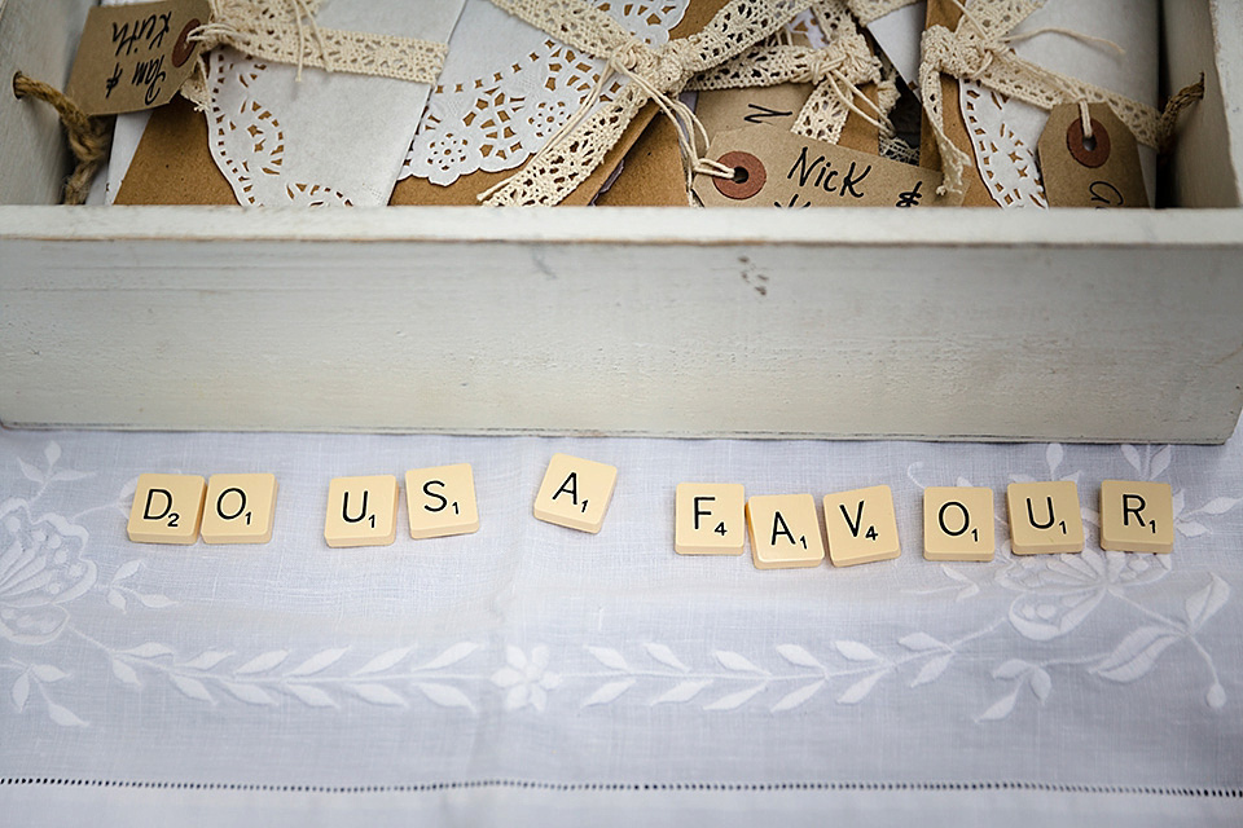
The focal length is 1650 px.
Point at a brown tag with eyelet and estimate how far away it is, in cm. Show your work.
Pixel: (808, 175)
Edge pixels: (697, 175), (938, 185)
Apparent span = sqrt((938 - 697)^2 + (185 - 175)^2) = 241 px
Actual span ≈ 6.9 cm
Depth = focal length * actual span / apparent span = 1650 * 6.9 / 241 = 47.2 cm
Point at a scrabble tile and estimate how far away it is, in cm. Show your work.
Pixel: (575, 493)
Edge pixels: (535, 514), (616, 471)
Apparent span = sqrt((616 - 535)^2 + (514 - 471)^2) = 92 px
Actual span ≈ 2.5 cm
Depth = focal length * actual span / apparent span = 1650 * 2.5 / 92 = 44.8 cm
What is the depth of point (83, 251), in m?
0.41
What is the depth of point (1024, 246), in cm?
39.7
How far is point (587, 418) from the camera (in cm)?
45.4
